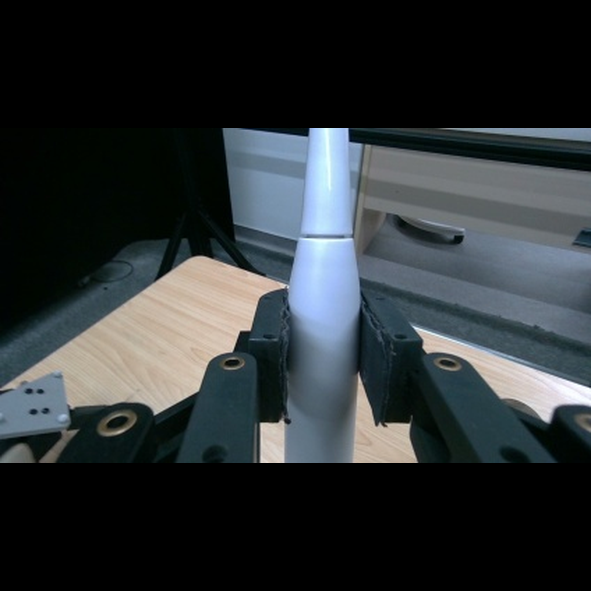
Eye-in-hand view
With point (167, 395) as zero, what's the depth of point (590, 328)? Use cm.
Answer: 80.3 centimetres
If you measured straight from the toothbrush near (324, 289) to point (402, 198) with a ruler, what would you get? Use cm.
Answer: 126.8 centimetres
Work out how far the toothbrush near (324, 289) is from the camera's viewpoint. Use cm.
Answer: 8.7 centimetres
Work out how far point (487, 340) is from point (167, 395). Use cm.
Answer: 119.4 centimetres
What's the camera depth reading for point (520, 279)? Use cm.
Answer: 139.0 centimetres
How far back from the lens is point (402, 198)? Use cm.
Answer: 121.8 centimetres
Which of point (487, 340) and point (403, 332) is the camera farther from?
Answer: Point (487, 340)
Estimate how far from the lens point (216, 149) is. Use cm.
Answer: 145.9 centimetres
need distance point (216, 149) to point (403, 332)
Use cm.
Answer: 160.8 centimetres
